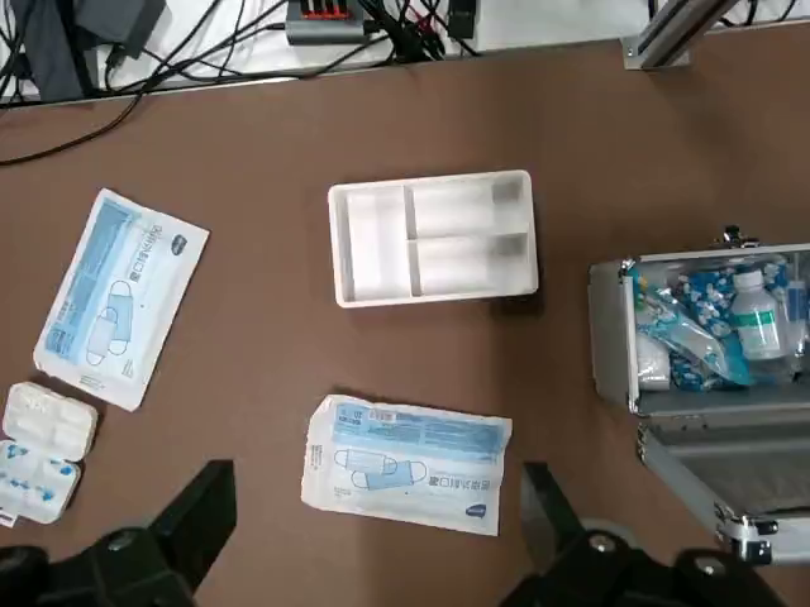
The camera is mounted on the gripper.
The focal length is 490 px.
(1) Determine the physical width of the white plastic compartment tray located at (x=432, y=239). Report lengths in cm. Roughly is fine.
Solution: 15
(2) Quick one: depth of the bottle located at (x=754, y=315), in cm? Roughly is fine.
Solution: 53
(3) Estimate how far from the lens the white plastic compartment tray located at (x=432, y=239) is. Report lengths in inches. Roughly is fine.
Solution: 24
